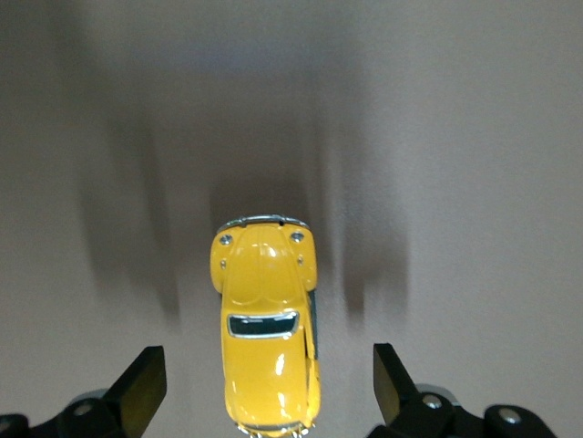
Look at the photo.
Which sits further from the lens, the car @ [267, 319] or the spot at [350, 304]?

The spot at [350, 304]

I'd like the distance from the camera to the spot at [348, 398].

18.4 cm

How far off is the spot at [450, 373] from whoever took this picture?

18.0 cm

